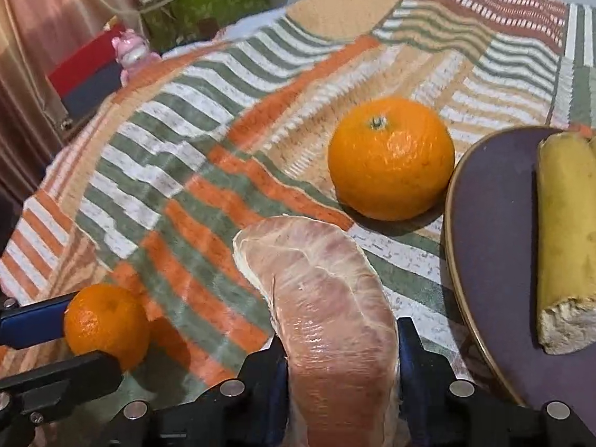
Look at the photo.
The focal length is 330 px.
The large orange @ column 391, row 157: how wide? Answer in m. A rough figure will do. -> About 0.06 meters
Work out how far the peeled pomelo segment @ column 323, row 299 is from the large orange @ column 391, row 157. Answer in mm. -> About 67 millimeters
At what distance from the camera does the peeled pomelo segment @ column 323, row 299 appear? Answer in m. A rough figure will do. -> About 0.10 meters
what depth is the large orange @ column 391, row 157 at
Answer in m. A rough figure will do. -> About 0.13 meters
